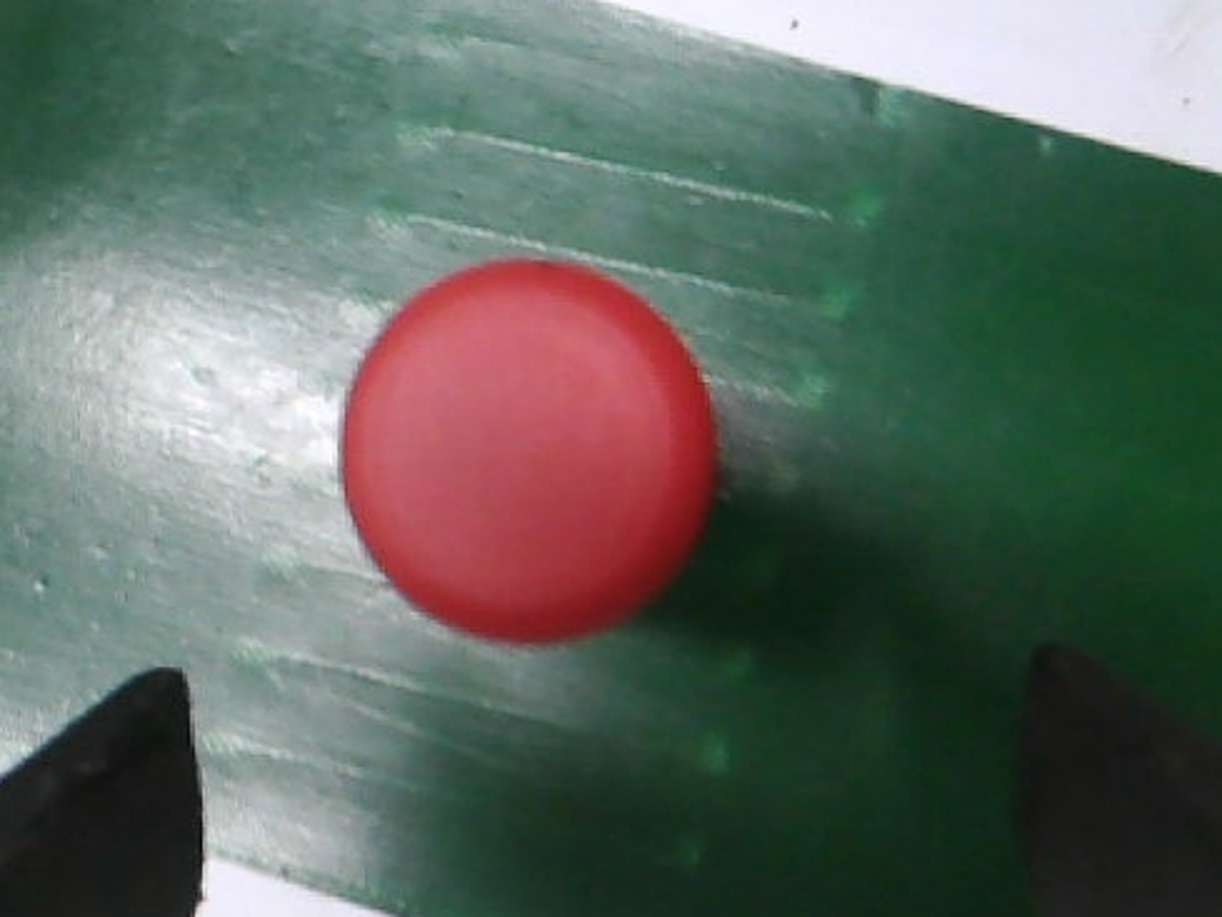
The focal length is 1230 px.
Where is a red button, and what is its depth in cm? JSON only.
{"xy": [528, 428], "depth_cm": 11.1}
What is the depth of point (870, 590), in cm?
19.2
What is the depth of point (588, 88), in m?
0.200
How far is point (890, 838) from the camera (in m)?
0.188
